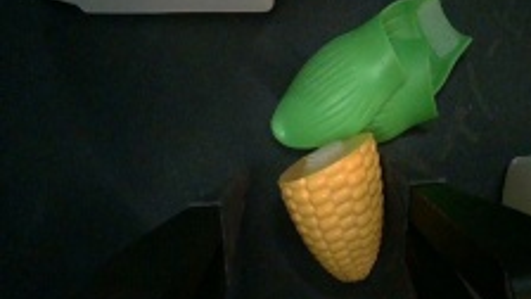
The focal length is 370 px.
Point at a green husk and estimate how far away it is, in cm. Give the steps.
Pixel: (347, 81)
Opposite edges: (281, 140), (457, 33)
Apparent size = sqrt((457 - 281)**2 + (140 - 33)**2) = 206 px
Real size ~ 8.2 cm
Depth = focal length * real size / apparent size = 370 * 8.2 / 206 = 14.7 cm
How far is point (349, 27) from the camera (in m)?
0.166
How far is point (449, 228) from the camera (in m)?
0.094
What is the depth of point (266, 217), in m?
0.158
